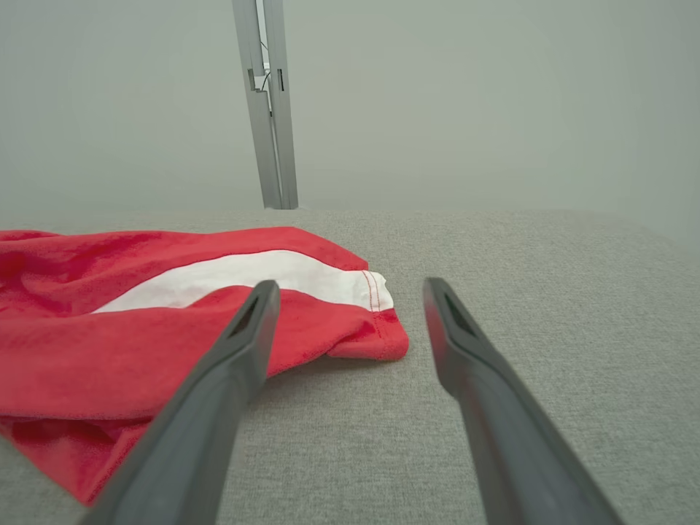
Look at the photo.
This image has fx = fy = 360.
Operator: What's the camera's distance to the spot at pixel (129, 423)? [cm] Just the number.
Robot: 17.3
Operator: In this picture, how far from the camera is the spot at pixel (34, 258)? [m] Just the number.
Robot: 0.234
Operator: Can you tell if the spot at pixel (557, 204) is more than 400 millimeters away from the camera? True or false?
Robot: True
